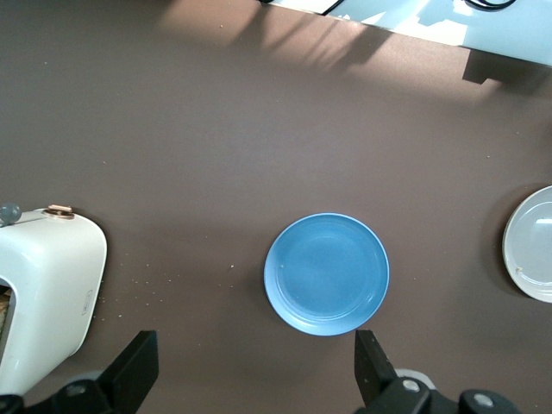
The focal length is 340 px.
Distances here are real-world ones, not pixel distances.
Please determine how far apart the point at [514, 141] and the point at [76, 236] are. Answer in a sentence. Answer: Going straight from the point at [514, 141] to the point at [76, 236] covers 69.3 centimetres.
need distance the point at [319, 291] to the point at [246, 236]
Answer in a sentence. Answer: Taking depth into account, the point at [319, 291] and the point at [246, 236] are 15.1 centimetres apart.
Measure how much further back the point at [319, 291] is relative to the point at [76, 236]. Answer in a sentence. Answer: Along the optical axis, the point at [319, 291] is offset behind the point at [76, 236] by 10.3 centimetres.
what depth is the point at [246, 236] at
Answer in a sentence. Answer: From where the picture was taken, the point at [246, 236] is about 54.1 centimetres away.
